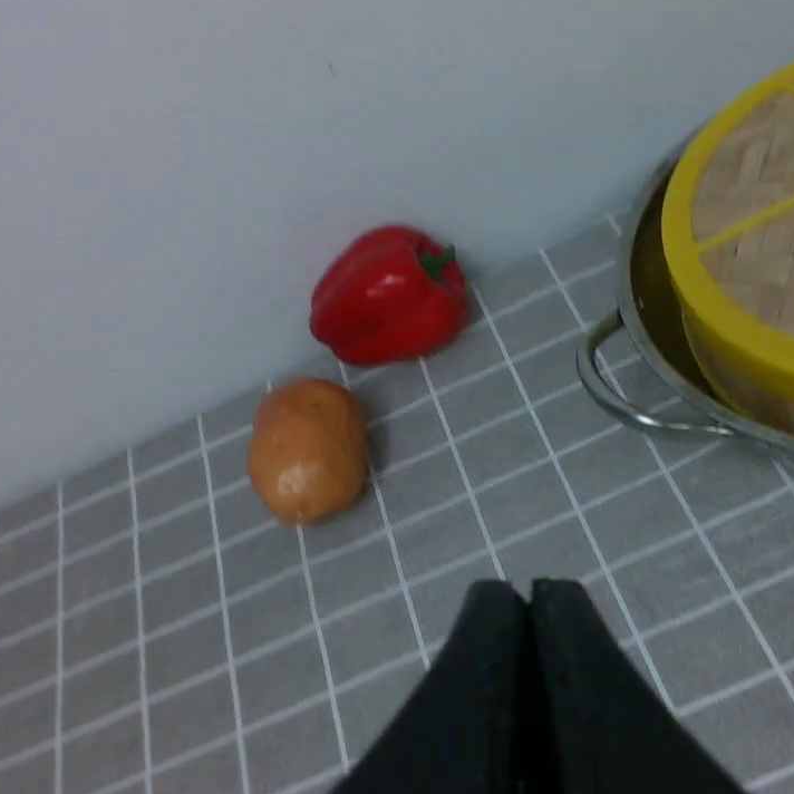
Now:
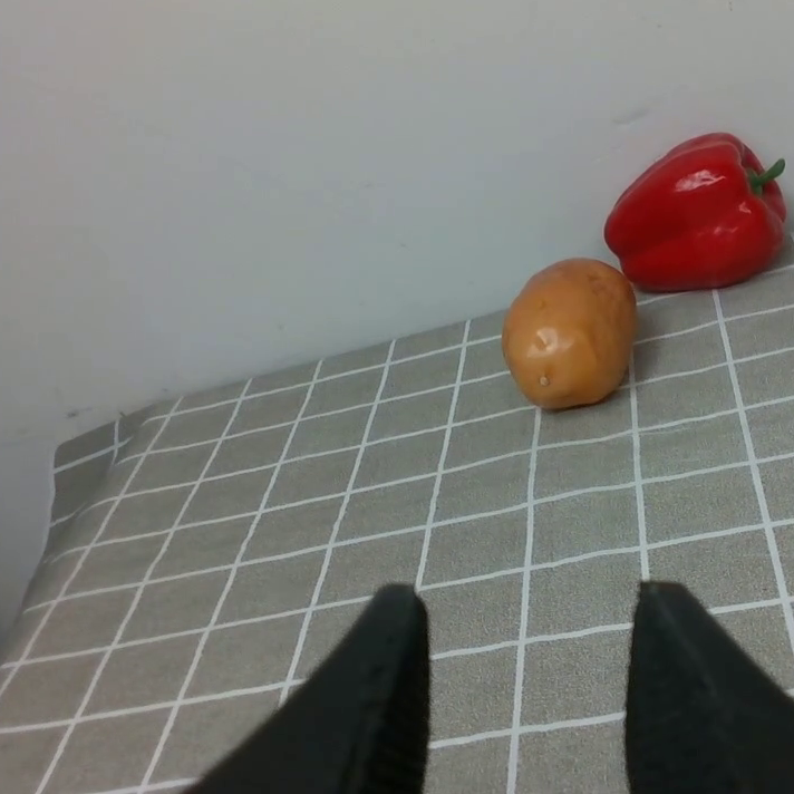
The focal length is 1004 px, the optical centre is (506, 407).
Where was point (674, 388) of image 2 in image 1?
[410, 477]
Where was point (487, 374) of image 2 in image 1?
[236, 481]
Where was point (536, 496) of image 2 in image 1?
[321, 616]
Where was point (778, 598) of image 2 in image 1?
hidden
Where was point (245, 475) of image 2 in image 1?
[29, 637]
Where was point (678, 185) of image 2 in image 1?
[371, 292]
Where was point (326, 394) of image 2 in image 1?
[78, 525]
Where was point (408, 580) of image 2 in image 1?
[229, 725]
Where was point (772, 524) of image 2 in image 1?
hidden
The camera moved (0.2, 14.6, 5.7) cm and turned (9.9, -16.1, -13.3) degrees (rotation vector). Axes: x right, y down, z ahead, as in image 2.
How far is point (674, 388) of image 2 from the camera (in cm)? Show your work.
Match in image 1: (410, 477)
Lens distortion: small
Without the rotation = (410, 477) rotated by (-9.9, 16.1, 13.3) degrees = (659, 665)
Shift in y = 665 - 388 = 277 px
Pixels from centre = 665 - 407 = 258 px
Depth = (focal length · move down - pixels from centre · move ahead) / shift = (1004 · 14.6 - 258 · 5.7) / 277 = (14658.4 - 1470.6) / 277 = 13187.8 / 277 = 47.6 cm
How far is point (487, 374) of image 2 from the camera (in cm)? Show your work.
Match in image 1: (236, 481)
Lens distortion: small
Without the rotation = (236, 481) rotated by (-9.9, 16.1, 13.3) degrees = (490, 621)
Shift in y = 621 - 374 = 247 px
Pixels from centre = 621 - 407 = 214 px
Depth = (focal length · move down - pixels from centre · move ahead) / shift = (1004 · 14.6 - 214 · 5.7) / 247 = (14658.4 - 1219.8) / 247 = 13438.6 / 247 = 54.4 cm
